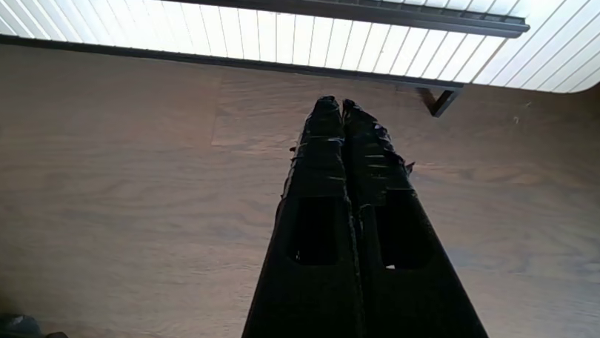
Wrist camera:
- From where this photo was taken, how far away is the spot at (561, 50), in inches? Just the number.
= 20.8
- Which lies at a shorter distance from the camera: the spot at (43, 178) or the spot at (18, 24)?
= spot at (18, 24)
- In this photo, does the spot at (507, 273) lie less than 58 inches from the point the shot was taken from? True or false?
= true
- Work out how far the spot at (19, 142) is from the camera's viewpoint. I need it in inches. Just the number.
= 27.4
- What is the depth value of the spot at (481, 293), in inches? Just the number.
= 26.5
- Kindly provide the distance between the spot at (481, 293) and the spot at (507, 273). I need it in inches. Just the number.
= 1.9
